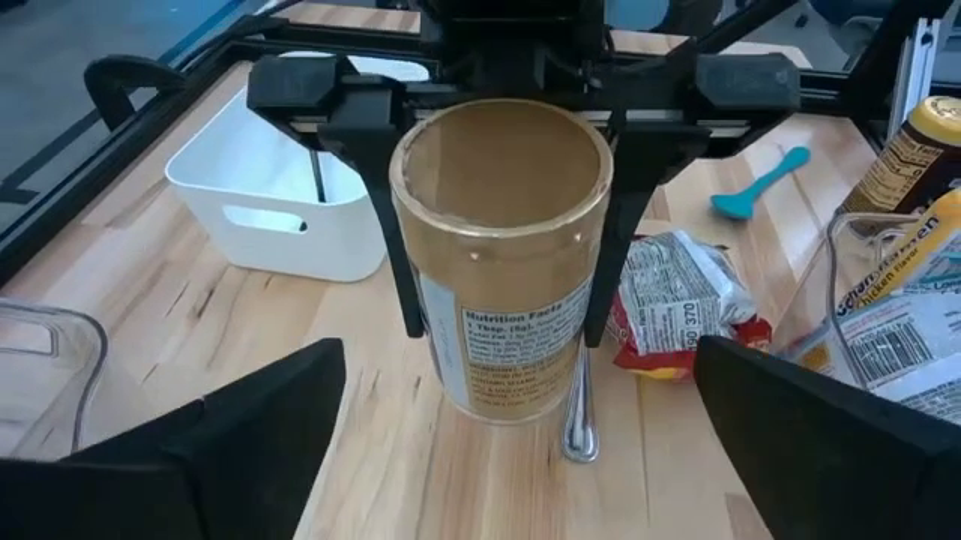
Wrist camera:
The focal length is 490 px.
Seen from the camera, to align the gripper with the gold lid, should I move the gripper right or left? right
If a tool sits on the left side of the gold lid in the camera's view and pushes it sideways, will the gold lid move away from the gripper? yes
